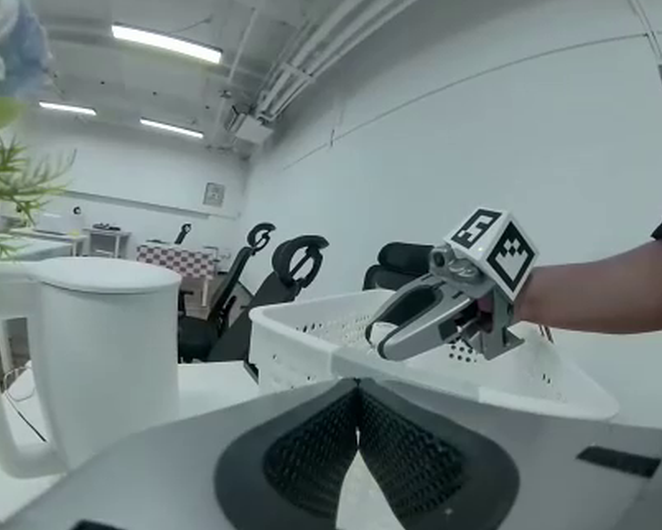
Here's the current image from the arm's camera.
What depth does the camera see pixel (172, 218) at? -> Looks like 524.2 cm.
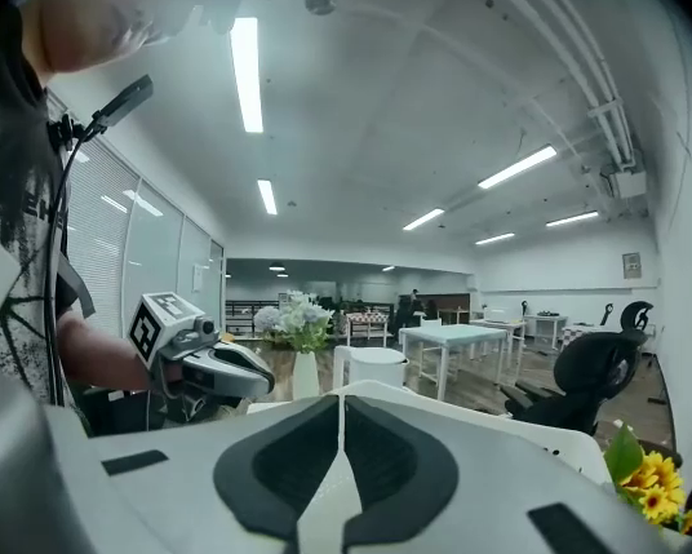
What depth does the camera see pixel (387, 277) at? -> Looks like 571.7 cm.
